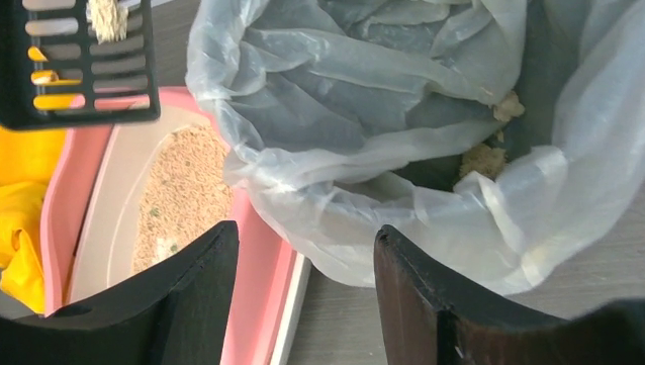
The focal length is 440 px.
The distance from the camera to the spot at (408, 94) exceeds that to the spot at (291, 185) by 5.0 in.
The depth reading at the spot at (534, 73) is 13.9 in.
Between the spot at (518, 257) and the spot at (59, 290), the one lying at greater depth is the spot at (59, 290).
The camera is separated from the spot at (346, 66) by 11.7 in.
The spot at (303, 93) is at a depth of 11.3 in.
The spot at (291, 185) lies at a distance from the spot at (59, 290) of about 15.2 in.
